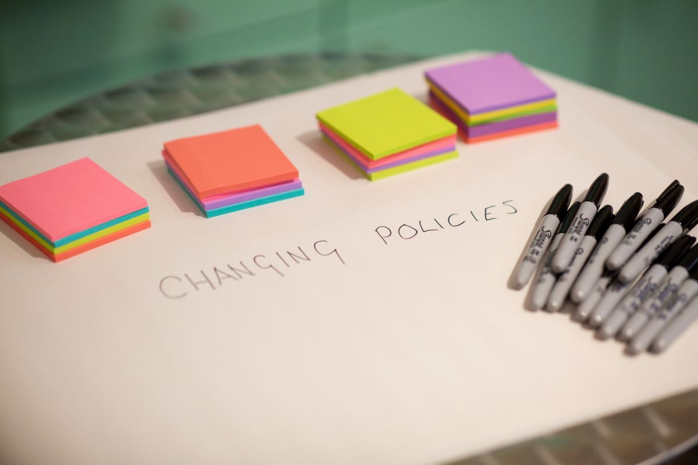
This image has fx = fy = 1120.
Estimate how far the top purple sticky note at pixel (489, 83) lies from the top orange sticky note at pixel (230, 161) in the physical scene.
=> ~23.4 centimetres
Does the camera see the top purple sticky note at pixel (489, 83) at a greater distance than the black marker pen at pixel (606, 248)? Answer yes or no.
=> yes
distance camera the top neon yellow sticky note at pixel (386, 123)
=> ~89.5 centimetres
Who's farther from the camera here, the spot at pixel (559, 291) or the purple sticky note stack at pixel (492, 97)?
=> the purple sticky note stack at pixel (492, 97)
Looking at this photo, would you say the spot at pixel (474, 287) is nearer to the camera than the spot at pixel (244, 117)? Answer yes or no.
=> yes
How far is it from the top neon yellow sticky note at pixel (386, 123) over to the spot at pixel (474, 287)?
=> ~18.1 centimetres
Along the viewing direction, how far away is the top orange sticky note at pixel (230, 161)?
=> ~85.6 centimetres
